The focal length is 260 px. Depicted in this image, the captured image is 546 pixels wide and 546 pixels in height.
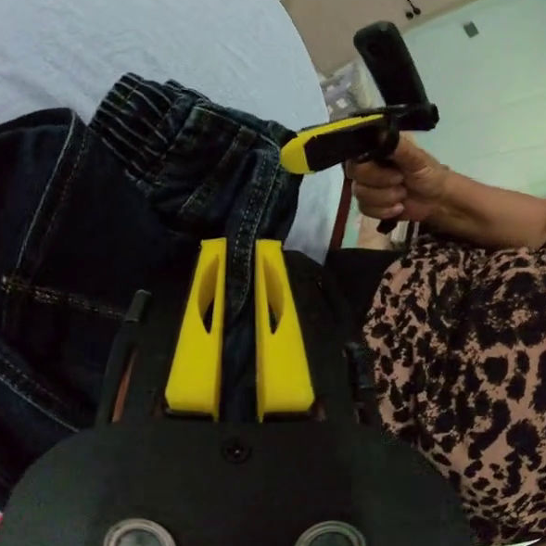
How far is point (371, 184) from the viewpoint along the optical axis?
205 mm

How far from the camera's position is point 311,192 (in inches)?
12.95

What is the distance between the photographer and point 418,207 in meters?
0.228

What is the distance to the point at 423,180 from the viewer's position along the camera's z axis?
0.199 meters
